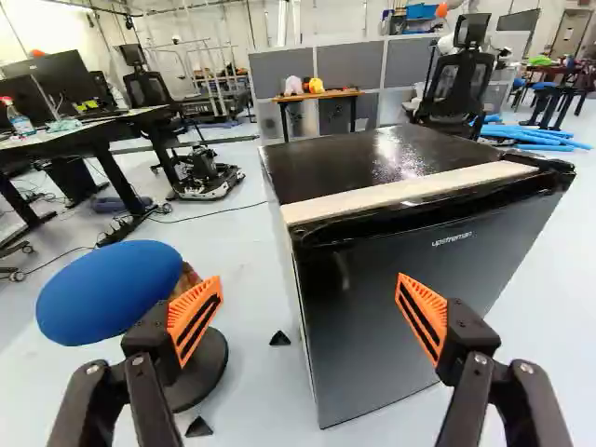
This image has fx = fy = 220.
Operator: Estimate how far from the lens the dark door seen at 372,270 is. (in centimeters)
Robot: 32 centimeters
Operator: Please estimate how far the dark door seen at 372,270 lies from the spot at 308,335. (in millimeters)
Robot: 166 millimeters
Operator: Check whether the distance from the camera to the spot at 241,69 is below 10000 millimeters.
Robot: Yes
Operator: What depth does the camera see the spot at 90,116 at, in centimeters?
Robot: 162 centimeters
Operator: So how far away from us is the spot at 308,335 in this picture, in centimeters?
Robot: 38 centimeters
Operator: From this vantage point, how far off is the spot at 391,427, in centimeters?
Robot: 70 centimeters
